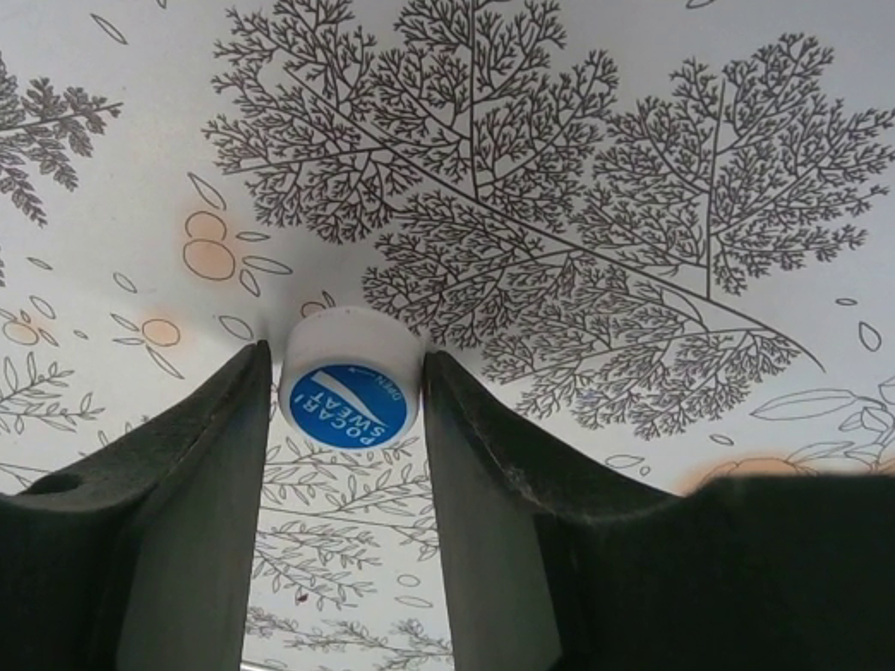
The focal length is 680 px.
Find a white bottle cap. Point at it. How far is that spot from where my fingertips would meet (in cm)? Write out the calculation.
Where the fingertips would meet: at (345, 362), depth: about 14.9 cm
White bottle cap: at (352, 371), depth: about 13.5 cm
Forward = object depth - fingertip depth = 13.5 - 14.9 = -1.4 cm
Right of the fingertips: about 0.2 cm
Down from the fingertips: about 0.0 cm
Distance = sqrt(forward^2 + right^2 + down^2) = sqrt((-1.4)^2 + 0.2^2 + 0.0^2) = 1.4 cm
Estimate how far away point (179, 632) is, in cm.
7.2
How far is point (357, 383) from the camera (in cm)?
13.6
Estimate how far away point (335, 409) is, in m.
0.140
